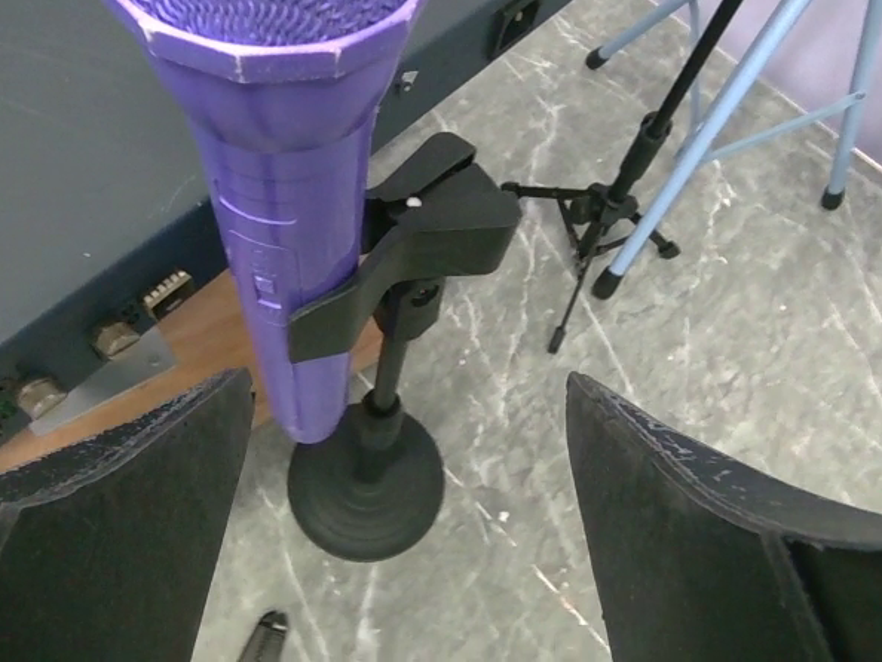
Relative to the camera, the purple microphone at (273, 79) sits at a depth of 0.093 meters.
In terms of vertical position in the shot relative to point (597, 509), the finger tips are further up.
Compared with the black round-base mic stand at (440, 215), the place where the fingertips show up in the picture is lower.
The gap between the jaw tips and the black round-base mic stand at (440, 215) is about 0.056 meters.
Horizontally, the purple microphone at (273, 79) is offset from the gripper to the left.
